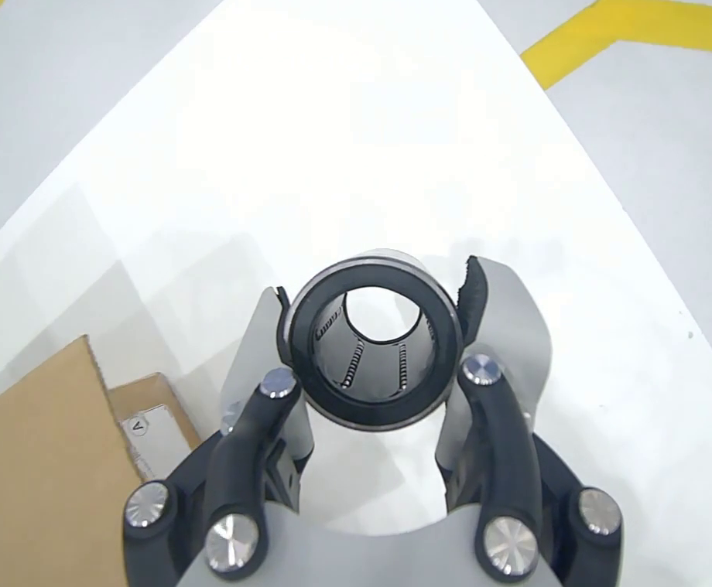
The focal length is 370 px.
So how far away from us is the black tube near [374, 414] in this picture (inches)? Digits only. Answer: 4.0
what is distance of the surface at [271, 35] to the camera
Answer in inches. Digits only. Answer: 10.7
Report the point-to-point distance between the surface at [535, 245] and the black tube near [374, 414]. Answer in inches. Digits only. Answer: 7.1
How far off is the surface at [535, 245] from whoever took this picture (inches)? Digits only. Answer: 9.0
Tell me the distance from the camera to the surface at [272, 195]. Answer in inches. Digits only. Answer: 11.1
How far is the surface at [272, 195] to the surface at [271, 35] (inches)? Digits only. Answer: 4.7
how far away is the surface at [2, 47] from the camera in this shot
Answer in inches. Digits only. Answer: 52.1
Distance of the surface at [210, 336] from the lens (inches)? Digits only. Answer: 12.2
